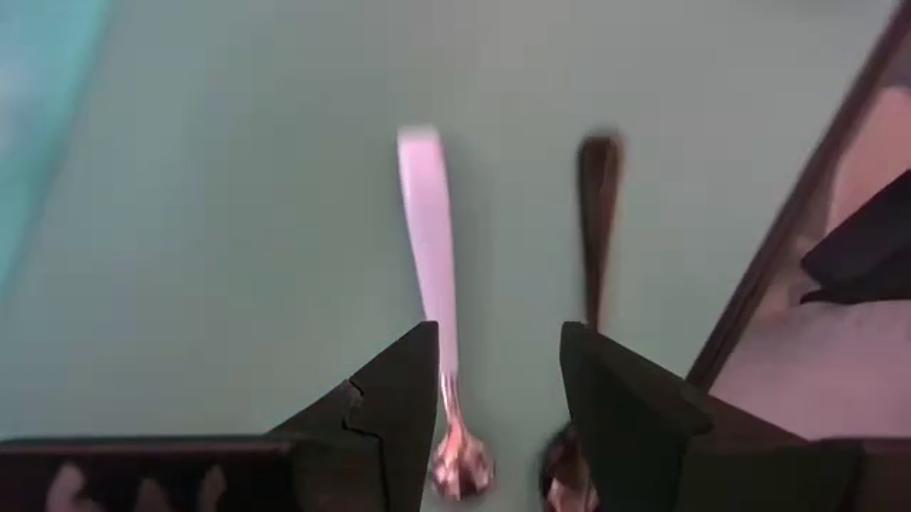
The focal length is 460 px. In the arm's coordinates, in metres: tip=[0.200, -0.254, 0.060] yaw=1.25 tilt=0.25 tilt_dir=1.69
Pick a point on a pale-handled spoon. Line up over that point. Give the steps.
Pale-handled spoon: pixel (432, 270)
Spot straight below the gripper: (451, 275)
Offset right in the picture ≈ -0.007 m
Offset up in the picture ≈ 0.002 m
Picture right, in the arm's axes = (cos(yaw), sin(yaw)) = (cos(1.25), sin(1.25)) = (0.315, 0.949)
Picture up, in the arm's axes = (-sin(yaw), cos(yaw)) = (-0.949, 0.315)
Move = offset right × picture right + offset up × picture up = -0.007 × (0.315, 0.949) + 0.002 × (-0.949, 0.315) = (-0.004, -0.006) m
New position = tip + move = (0.200, -0.254) + (-0.004, -0.006) = (0.196, -0.260) m
Length of the move = √((-0.004)² + (-0.006)²) = 0.007 m
Lined up already (within 0.02 m)? 0.007 < 0.02, so yes
